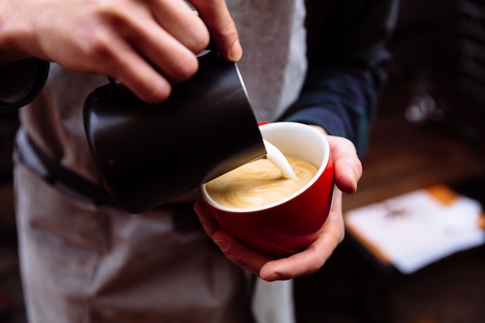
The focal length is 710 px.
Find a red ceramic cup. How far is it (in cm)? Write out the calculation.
Position in the image: (292, 209)
Edge pixels: (256, 249), (320, 133)
Span in the image = √((320 - 256)² + (249 - 133)²) = 132 px
Actual span ≈ 9.3 cm
Distance from the camera = focal length · actual span / span in the image = 710 · 9.3 / 132 = 50.0 cm
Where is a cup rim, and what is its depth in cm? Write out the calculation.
Position in the image: (290, 196)
Edge pixels: (221, 210), (326, 139)
Span in the image = √((326 - 221)² + (210 - 139)²) = 127 px
Actual span ≈ 8.9 cm
Distance from the camera = focal length · actual span / span in the image = 710 · 8.9 / 127 = 49.8 cm
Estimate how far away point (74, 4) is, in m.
0.41
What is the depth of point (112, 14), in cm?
39.7
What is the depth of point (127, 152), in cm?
43.6
